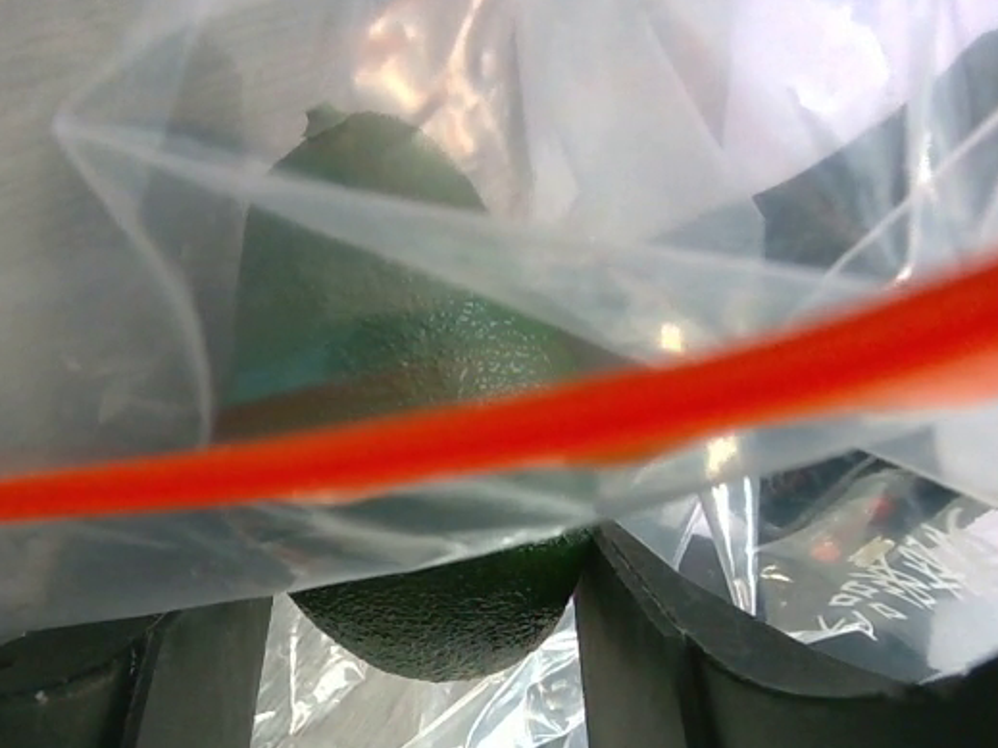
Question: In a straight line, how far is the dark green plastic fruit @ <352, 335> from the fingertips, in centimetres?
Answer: 5.3

